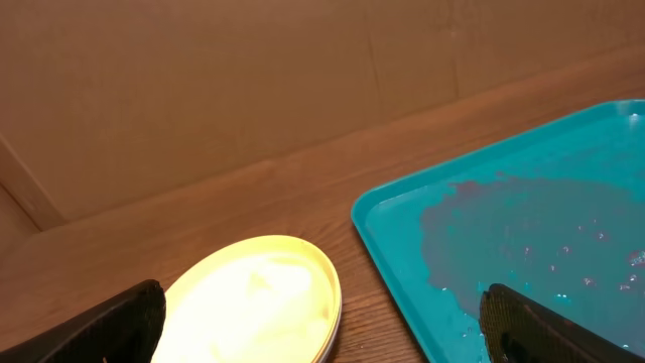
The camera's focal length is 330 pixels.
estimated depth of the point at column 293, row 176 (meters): 0.538
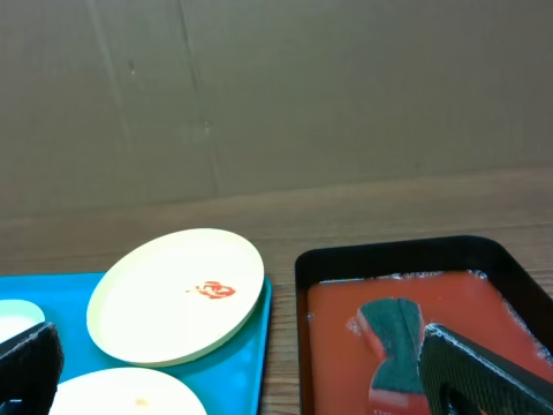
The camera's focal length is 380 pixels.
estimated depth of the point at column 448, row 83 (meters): 0.559
